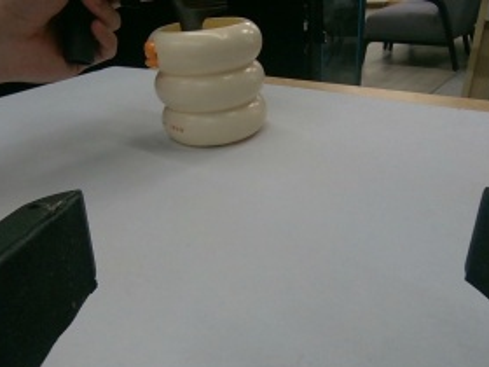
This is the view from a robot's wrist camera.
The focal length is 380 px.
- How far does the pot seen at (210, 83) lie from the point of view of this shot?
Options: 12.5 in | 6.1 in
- 12.5 in
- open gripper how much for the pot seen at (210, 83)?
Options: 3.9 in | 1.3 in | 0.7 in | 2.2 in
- 3.9 in
